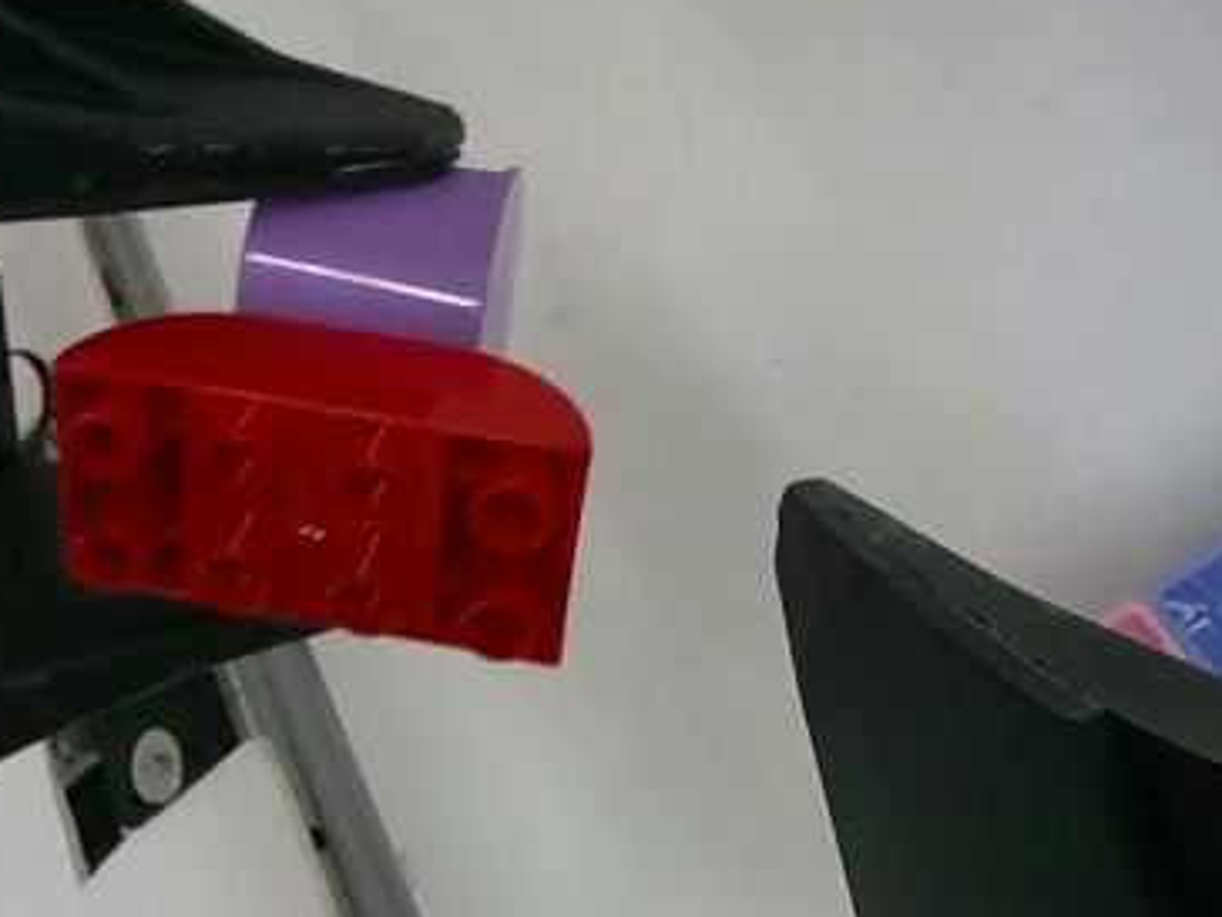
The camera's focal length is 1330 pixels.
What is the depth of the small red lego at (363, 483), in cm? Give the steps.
Physical size ≈ 6.1 cm
Edge pixels: (60, 431), (579, 520)
Size in pixels = √((579 - 60)² + (520 - 431)²) = 527 px
Distance = focal length × physical size / size in pixels = 1330 × 6.1 / 527 = 15.4 cm
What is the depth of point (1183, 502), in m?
0.340
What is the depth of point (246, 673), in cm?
53.3
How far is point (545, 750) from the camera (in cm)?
44.3
